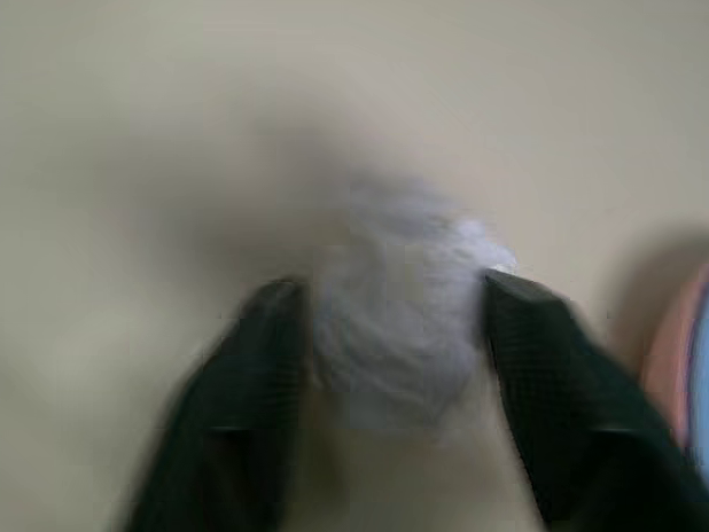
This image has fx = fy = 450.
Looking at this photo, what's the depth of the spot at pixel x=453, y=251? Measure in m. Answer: Somewhere near 0.094 m.
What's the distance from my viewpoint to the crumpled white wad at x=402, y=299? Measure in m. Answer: Roughly 0.088 m from the viewpoint.
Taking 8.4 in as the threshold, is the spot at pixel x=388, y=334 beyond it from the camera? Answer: no
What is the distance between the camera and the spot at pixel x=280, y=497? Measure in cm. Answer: Roughly 7.1 cm from the viewpoint.
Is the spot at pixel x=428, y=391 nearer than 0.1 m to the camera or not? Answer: yes
